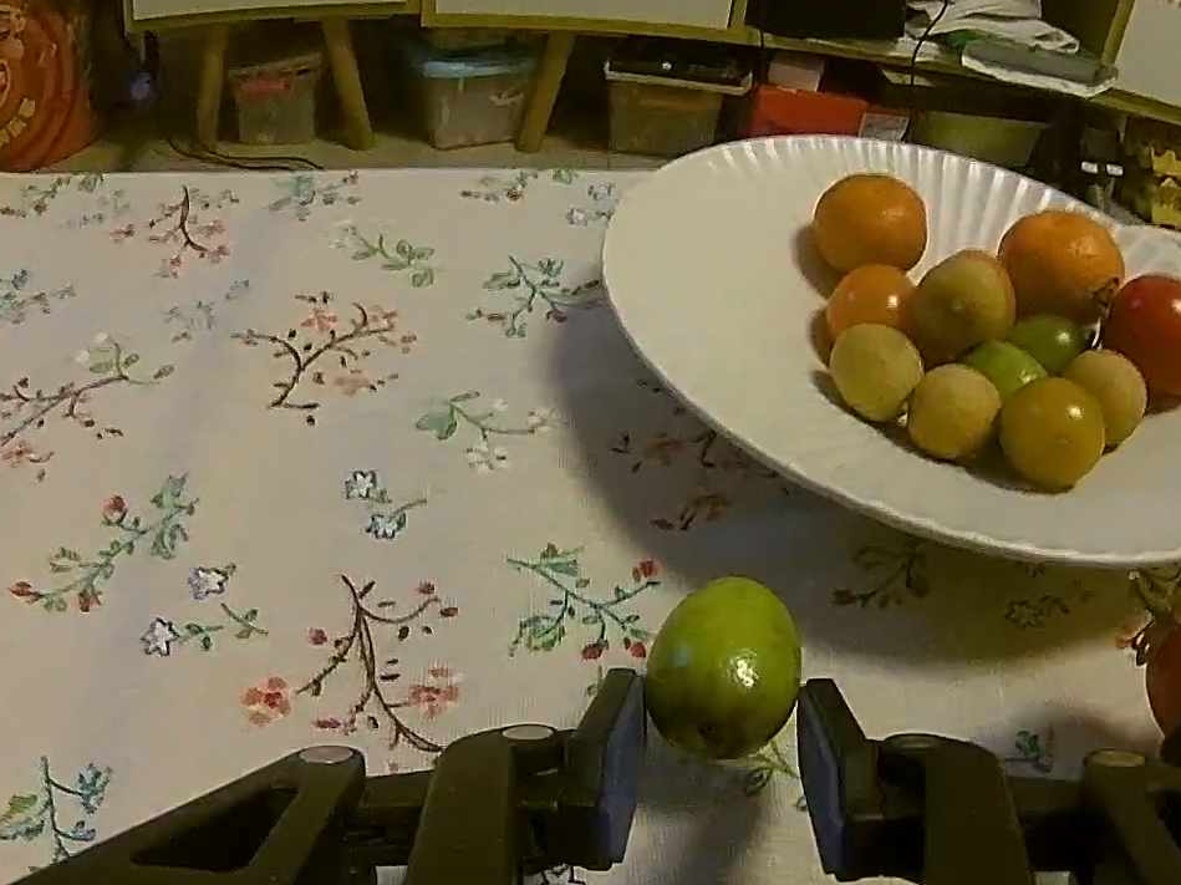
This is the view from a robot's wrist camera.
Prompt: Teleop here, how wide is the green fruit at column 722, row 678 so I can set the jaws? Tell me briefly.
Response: Looks like 1.0 inches.

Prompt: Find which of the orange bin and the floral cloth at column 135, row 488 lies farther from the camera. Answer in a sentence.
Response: The more distant is the orange bin.

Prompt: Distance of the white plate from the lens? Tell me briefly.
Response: About 10.5 inches from the camera.

